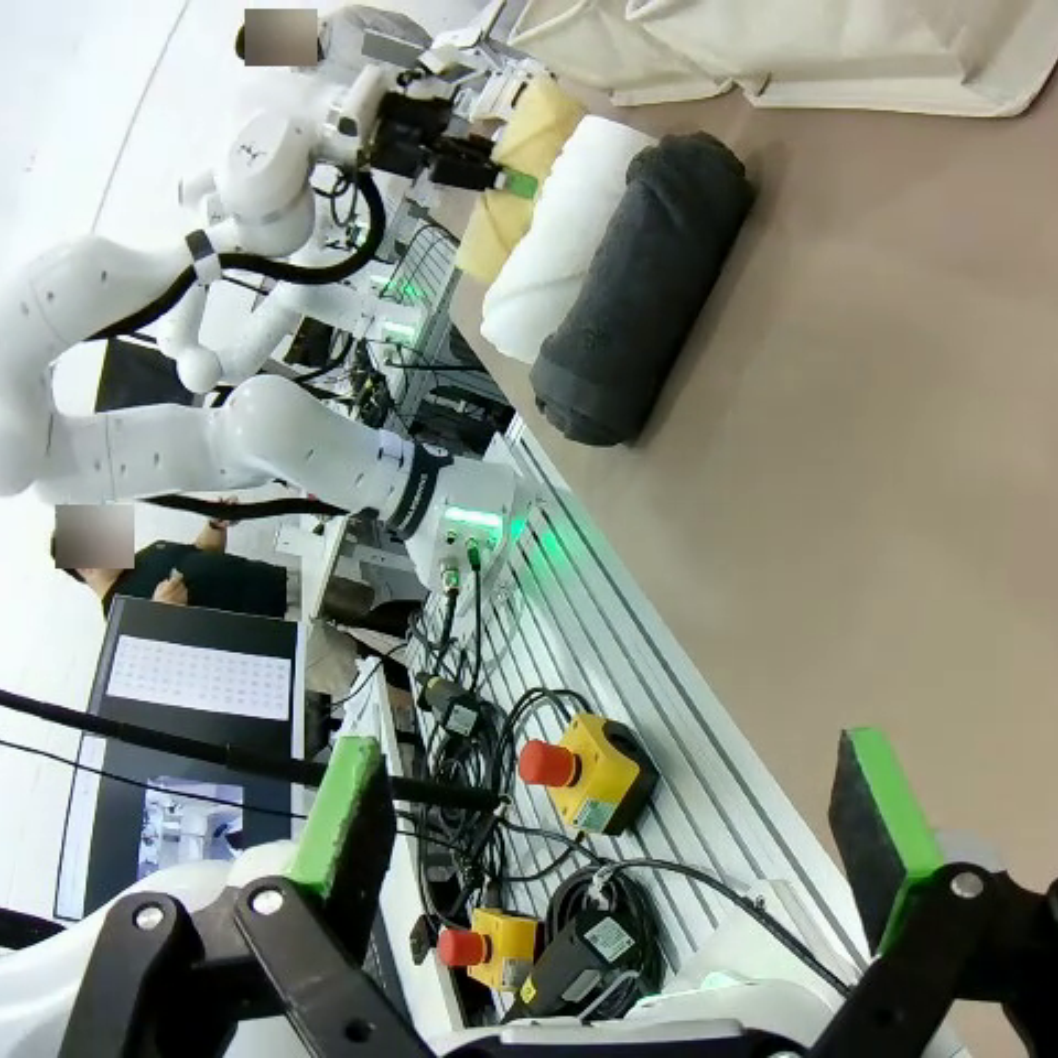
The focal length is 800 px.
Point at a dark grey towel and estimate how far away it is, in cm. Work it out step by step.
Pixel: (605, 364)
Opposite edges: (592, 264), (695, 314)
Size in the image = √((695 − 592)² + (314 − 264)²) = 114 px
True size ≈ 7.2 cm
Distance from the camera = focal length × true size / size in the image = 800 × 7.2 / 114 = 50.5 cm
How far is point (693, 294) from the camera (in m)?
0.48
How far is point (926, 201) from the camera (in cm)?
35.1
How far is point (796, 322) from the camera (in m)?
0.42
